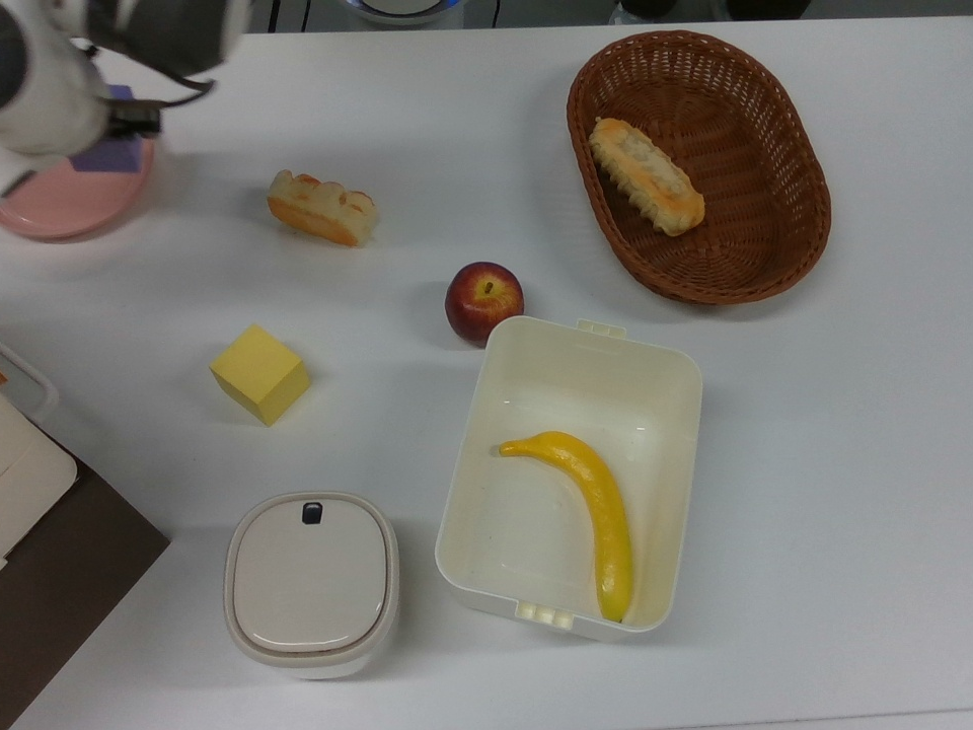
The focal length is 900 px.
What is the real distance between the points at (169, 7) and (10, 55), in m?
0.098
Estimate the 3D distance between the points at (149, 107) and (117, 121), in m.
0.034
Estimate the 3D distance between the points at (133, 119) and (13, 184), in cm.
13.7
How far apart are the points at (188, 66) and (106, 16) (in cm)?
5.4
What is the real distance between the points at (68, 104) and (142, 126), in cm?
20.5
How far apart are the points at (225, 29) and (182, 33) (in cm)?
2.8
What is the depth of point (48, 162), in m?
0.665
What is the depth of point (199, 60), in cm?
58.7
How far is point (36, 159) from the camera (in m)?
0.652
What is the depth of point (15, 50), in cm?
51.3
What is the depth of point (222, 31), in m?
0.580
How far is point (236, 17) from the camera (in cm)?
58.3
